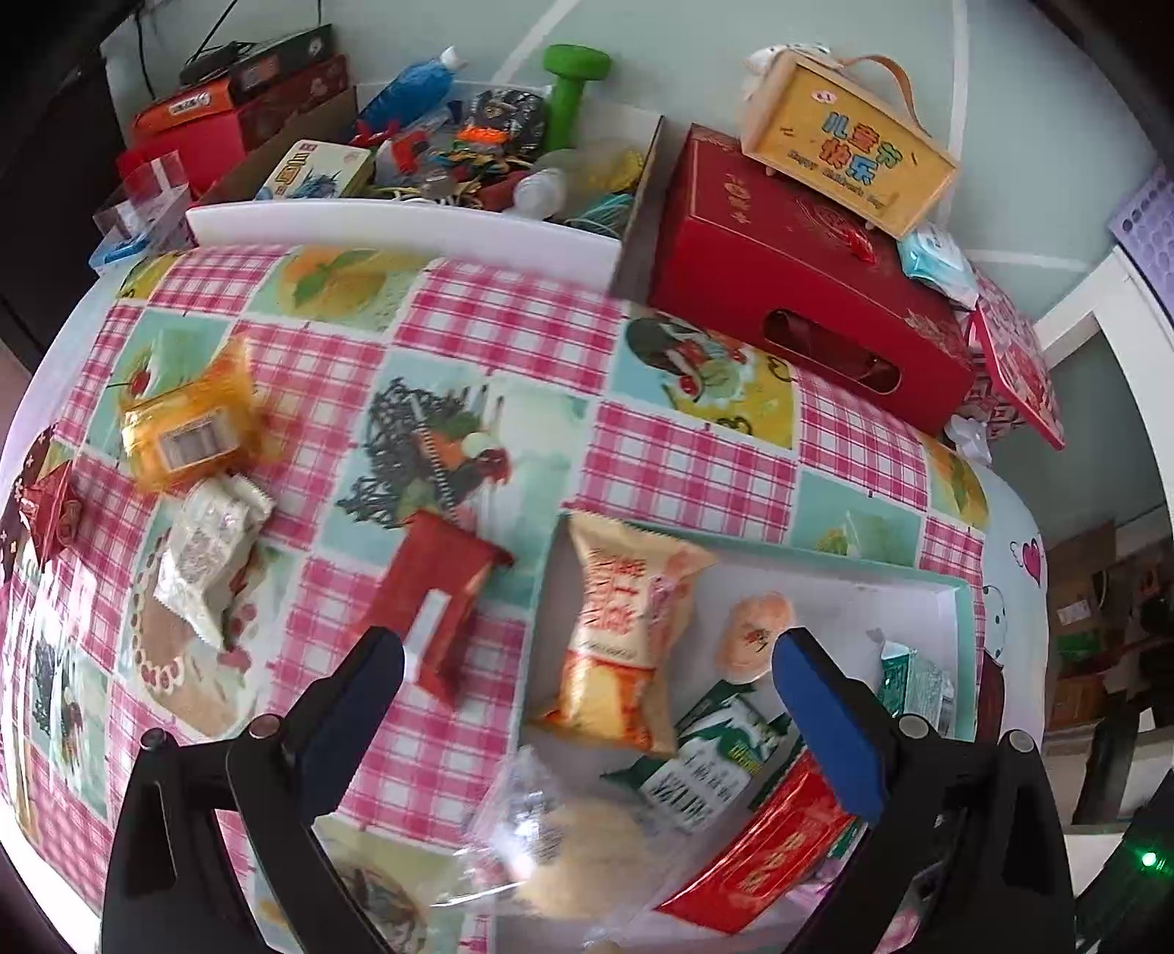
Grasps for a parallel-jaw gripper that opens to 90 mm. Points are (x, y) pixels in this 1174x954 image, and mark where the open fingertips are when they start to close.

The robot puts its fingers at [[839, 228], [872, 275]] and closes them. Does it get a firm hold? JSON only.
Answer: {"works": true}

